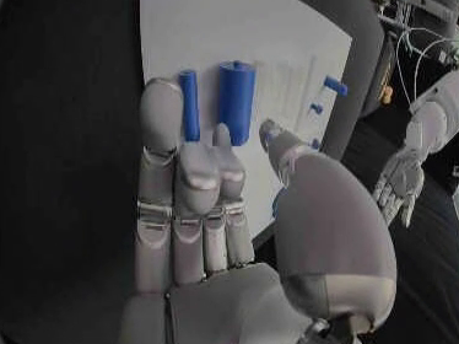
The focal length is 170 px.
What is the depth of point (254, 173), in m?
0.259
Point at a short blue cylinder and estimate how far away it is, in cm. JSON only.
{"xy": [237, 79], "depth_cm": 12.0}
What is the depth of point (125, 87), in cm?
9.6
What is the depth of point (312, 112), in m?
0.292
